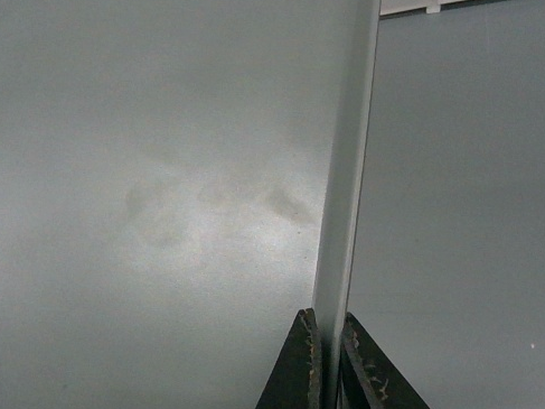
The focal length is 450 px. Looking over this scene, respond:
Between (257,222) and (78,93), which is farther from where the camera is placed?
(78,93)

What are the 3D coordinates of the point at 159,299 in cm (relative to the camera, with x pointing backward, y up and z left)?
(-11.5, -2.5, 2.9)

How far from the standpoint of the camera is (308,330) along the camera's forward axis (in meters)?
0.087

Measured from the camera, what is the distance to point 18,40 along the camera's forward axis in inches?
6.36

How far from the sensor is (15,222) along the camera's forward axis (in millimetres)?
135

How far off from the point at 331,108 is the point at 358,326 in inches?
2.46

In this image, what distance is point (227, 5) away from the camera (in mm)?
146

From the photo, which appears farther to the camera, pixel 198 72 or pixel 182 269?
pixel 198 72

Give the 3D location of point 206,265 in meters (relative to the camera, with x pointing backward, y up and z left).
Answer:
(-0.116, -0.016, 0.017)

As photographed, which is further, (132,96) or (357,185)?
(132,96)

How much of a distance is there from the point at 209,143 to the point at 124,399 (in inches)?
2.81

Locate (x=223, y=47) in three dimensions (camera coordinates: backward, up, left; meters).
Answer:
(-0.141, 0.048, 0.015)

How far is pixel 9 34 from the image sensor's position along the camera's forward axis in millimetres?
164

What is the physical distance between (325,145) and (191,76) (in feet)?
0.159

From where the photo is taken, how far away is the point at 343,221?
10.9cm

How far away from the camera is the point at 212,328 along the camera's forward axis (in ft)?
0.359

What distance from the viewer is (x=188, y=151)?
13.0 cm

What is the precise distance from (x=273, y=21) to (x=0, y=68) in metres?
0.097

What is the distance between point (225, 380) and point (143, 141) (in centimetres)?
7.2

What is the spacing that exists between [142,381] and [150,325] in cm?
1.4

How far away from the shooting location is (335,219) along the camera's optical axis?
0.111 m
